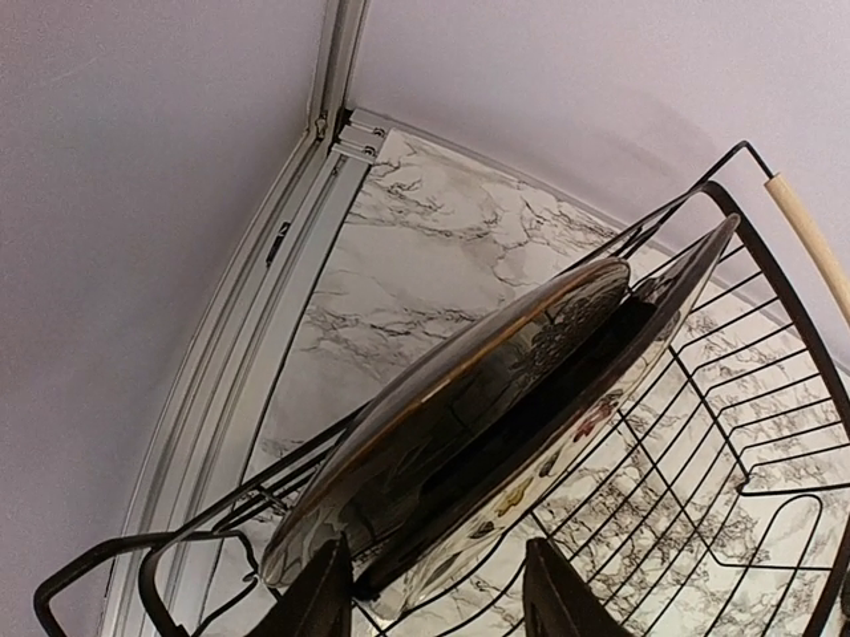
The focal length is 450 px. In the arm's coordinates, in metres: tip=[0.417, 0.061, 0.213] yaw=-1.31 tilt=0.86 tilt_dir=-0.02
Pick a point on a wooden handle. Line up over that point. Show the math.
Wooden handle: pixel (777, 186)
Going straight down, the gripper lands at: (345, 519)
Gap right in the image ≈ 0.272 m
Gap up in the image ≈ 0.202 m
Image right, in the arm's axes = (cos(yaw), sin(yaw)) = (cos(-1.31), sin(-1.31)) = (0.258, -0.966)
Image up, in the arm's axes = (-sin(yaw), cos(yaw)) = (0.966, 0.258)
Move = gap right × image right + gap up × image up = 0.272 × (0.258, -0.966) + 0.202 × (0.966, 0.258) = (0.265, -0.211) m
New position = tip + move = (0.417, 0.061) + (0.265, -0.211) = (0.682, -0.150) m
Distance to move = √(0.265² + (-0.211)²) = 0.339 m
Lined up already (within 0.02 m)? 0.339 ≥ 0.02, so no
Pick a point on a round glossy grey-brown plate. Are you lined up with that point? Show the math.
Round glossy grey-brown plate: pixel (396, 430)
Going straight down, the gripper lands at: (345, 519)
Gap right in the image ≈ -0.009 m, after correcting for the viewing angle (in raw pixels, the point is right of the landing spot)
Gap up in the image ≈ 0.030 m
Image right, in the arm's axes = (cos(yaw), sin(yaw)) = (cos(-1.31), sin(-1.31)) = (0.258, -0.966)
Image up, in the arm's axes = (-sin(yaw), cos(yaw)) = (0.966, 0.258)
Move = gap right × image right + gap up × image up = -0.009 × (0.258, -0.966) + 0.030 × (0.966, 0.258) = (0.027, 0.016) m
New position = tip + move = (0.417, 0.061) + (0.027, 0.016) = (0.444, 0.077) m
Distance to move = √(0.027² + 0.016²) = 0.031 m
Lined up (within 0.02 m)? 0.031 ≥ 0.02, so no
